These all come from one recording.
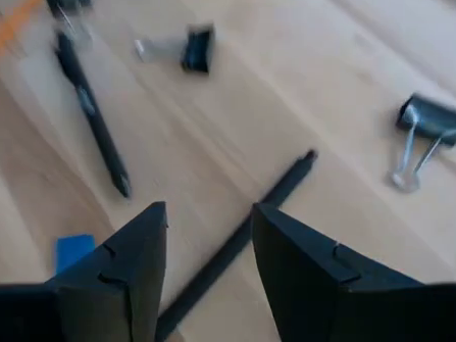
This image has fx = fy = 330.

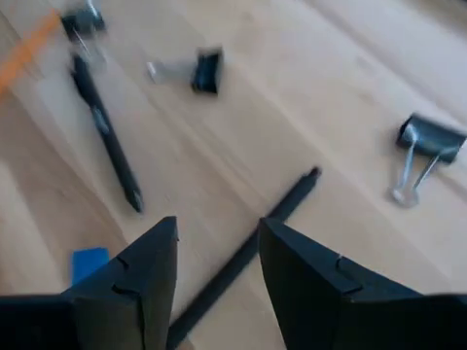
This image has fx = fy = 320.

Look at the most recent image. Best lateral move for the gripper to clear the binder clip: left.
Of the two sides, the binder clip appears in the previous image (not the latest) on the right.
